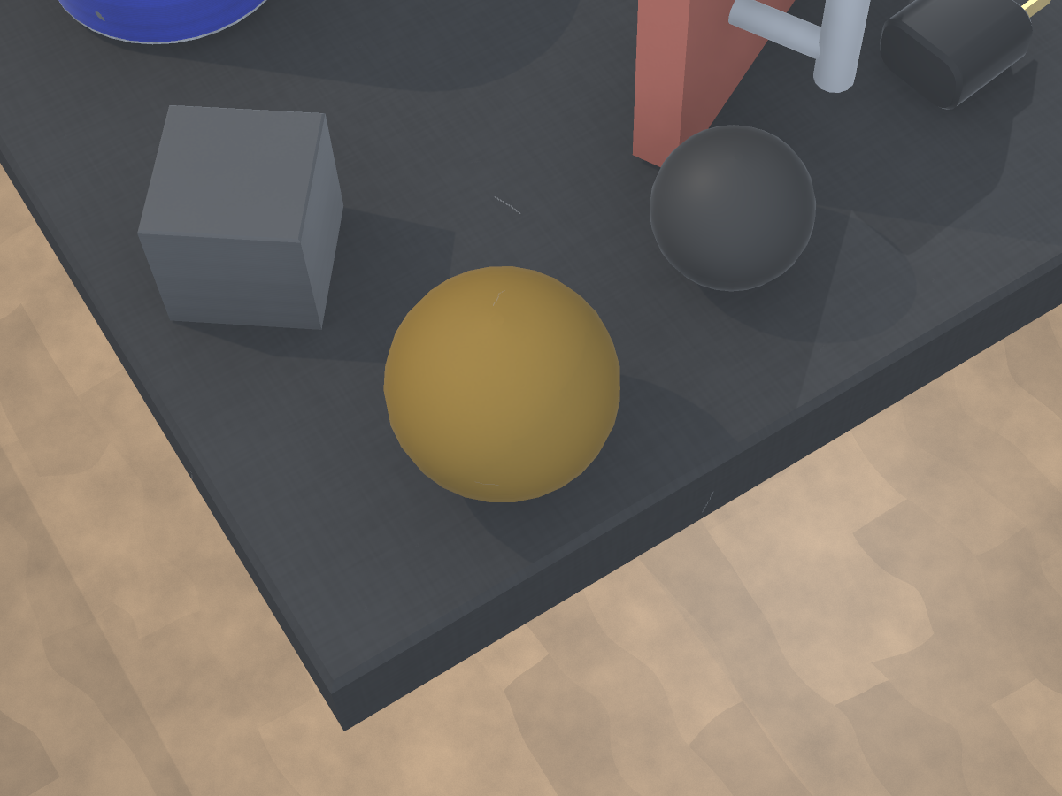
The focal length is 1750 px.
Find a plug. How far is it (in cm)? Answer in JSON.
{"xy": [956, 44], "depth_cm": 48.0}
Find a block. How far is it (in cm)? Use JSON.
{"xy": [243, 217], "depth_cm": 43.2}
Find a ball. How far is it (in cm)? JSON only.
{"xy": [502, 384], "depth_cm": 39.1}
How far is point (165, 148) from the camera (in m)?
0.44
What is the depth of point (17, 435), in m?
1.48
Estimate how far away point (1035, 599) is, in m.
1.38
